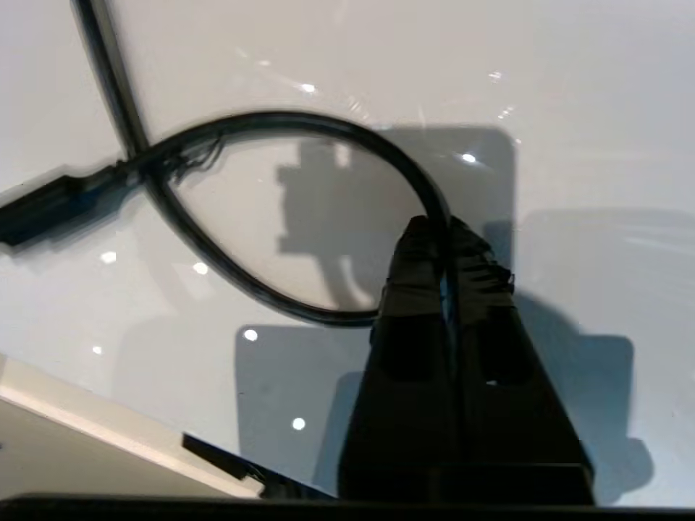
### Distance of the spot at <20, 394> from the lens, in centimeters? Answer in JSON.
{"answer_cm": 30.3}

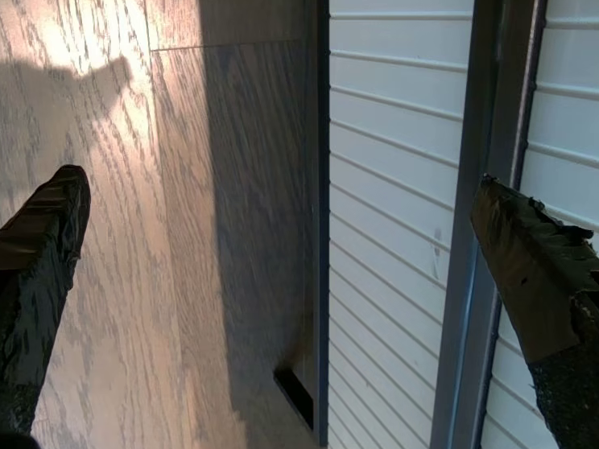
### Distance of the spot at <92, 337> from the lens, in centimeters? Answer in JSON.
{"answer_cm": 43.6}

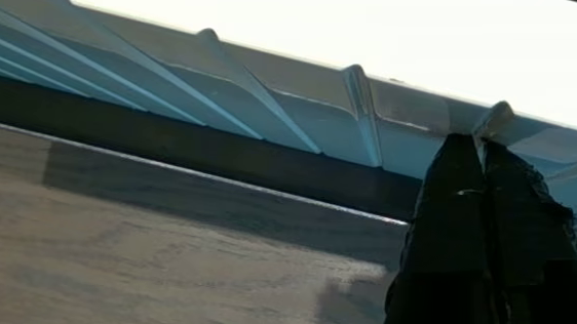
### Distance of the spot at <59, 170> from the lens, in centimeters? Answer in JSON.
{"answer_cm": 55.7}

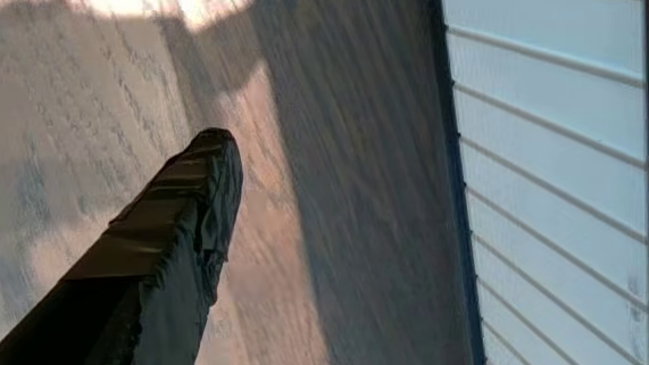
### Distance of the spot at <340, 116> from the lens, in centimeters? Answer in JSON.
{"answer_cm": 38.2}

